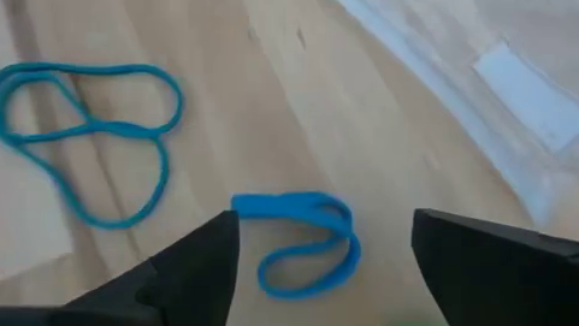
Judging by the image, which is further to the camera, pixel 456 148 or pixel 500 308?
pixel 456 148

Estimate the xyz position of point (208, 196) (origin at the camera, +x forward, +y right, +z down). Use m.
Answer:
(0.137, -0.028, 0.012)

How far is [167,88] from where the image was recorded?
0.475 feet

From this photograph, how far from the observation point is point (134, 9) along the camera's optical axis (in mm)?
151

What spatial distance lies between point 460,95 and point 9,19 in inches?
6.95

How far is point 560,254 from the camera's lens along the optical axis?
63 mm

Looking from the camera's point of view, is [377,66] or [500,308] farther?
[377,66]

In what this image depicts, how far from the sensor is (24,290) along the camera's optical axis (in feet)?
0.42

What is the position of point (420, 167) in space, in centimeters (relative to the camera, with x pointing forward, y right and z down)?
(14.3, 4.8, 0.2)

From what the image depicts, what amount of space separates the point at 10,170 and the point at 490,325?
15.2cm

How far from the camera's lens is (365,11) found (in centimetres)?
15.5

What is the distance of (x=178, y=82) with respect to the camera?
0.478ft

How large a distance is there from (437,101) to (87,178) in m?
0.13

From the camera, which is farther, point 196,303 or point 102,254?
point 102,254

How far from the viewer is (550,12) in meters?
0.16

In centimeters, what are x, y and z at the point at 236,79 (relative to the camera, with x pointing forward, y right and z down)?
(14.7, -2.0, -3.1)

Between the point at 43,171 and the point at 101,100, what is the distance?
0.03m

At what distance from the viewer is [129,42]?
148mm

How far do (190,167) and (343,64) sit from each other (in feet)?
0.23

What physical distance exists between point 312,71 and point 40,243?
11.4 centimetres

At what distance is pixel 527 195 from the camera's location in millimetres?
142
